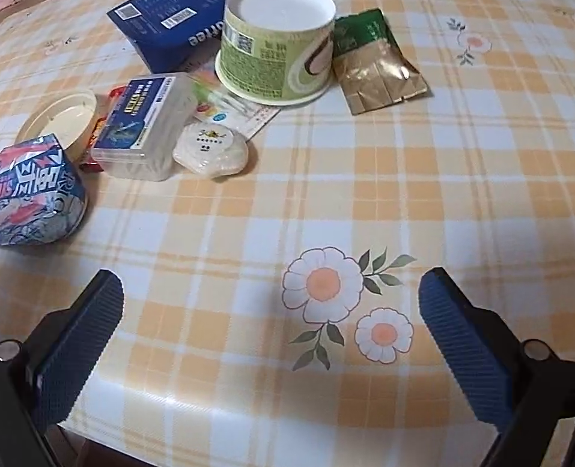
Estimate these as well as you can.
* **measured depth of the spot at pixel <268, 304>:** 18.0 cm
